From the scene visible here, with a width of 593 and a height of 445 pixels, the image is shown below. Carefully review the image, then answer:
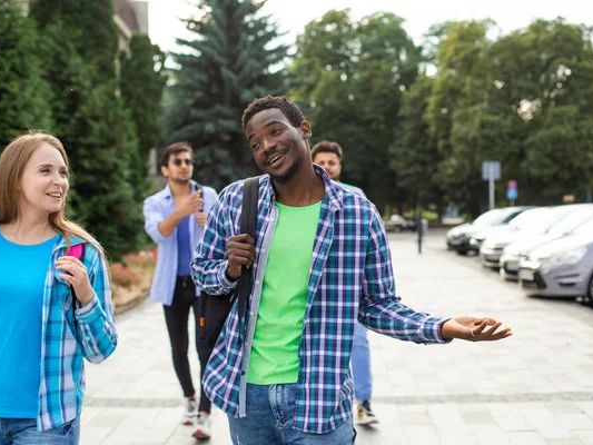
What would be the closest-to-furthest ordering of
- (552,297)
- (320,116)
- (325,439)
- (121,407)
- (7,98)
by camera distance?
(325,439) < (121,407) < (7,98) < (552,297) < (320,116)

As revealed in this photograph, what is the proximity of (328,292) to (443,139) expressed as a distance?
133ft

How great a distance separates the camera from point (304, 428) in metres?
2.31

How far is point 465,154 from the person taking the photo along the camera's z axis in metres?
37.9

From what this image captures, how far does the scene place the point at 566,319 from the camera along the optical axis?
381 inches

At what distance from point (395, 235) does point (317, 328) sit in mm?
40034

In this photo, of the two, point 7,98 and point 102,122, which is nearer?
point 7,98

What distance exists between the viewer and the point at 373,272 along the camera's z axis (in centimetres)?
252

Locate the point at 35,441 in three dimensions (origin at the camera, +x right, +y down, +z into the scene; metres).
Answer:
(-0.92, 0.77, 2.46)

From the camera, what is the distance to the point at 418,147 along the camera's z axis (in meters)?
45.0

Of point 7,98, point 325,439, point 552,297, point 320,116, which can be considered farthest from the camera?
point 320,116

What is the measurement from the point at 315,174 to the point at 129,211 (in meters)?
12.4

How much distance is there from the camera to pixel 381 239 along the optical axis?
8.23 ft

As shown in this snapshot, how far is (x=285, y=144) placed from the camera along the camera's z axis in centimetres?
248

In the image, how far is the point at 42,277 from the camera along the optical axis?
2511mm

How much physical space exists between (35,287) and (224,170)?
23789mm

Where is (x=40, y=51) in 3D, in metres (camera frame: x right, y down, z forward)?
(-4.74, -3.16, 12.99)

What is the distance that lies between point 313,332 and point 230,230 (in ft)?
1.59

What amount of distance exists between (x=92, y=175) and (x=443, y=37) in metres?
40.1

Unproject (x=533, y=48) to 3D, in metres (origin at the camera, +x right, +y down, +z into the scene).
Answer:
(12.46, -9.15, 36.76)

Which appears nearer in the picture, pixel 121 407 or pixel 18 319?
pixel 18 319

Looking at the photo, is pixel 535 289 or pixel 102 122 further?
pixel 102 122

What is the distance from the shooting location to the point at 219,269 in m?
2.48
